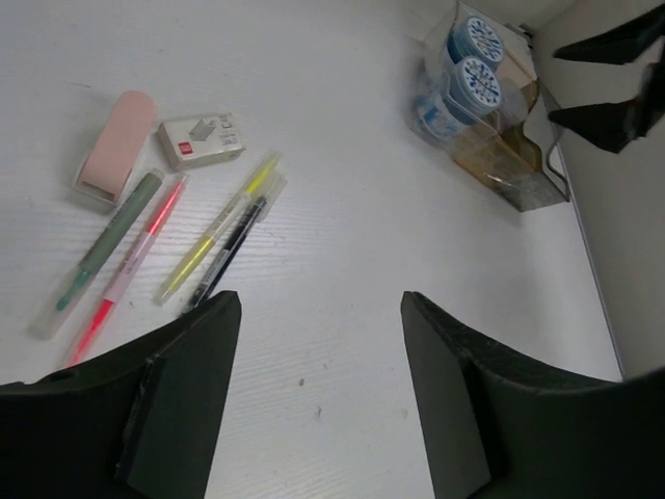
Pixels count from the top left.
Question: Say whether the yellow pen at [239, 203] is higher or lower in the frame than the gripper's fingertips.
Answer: higher

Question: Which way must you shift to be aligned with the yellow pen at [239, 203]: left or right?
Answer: left

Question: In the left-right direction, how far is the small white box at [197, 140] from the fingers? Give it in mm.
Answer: 91 millimeters left

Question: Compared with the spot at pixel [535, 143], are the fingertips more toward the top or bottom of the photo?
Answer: bottom

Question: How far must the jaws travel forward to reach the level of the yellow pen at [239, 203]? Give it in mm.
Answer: 141 millimeters

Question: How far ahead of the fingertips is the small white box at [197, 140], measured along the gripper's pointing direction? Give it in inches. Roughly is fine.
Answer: 6 inches

